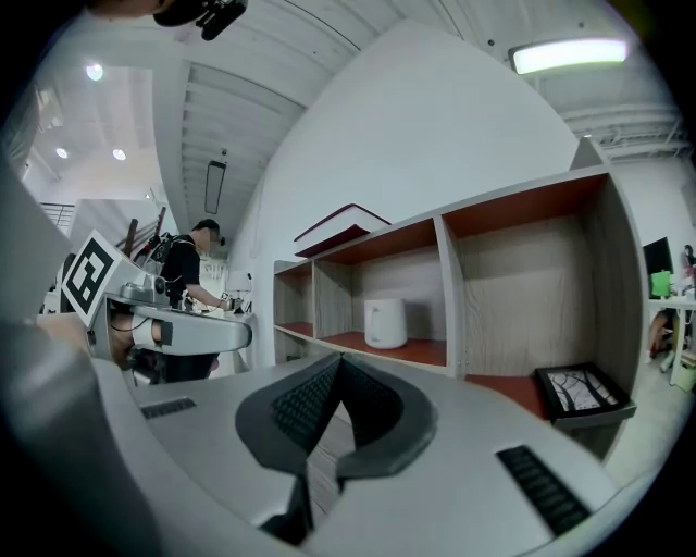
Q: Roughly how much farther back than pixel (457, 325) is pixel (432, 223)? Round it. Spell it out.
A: Four centimetres.
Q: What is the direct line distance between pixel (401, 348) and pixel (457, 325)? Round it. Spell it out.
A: Thirteen centimetres.
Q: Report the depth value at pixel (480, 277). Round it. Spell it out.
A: Twenty-five centimetres.
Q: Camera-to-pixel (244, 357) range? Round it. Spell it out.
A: One hundred seventy-four centimetres.
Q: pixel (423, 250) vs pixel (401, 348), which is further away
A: Pixel (423, 250).
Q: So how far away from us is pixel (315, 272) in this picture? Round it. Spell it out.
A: Forty-two centimetres.
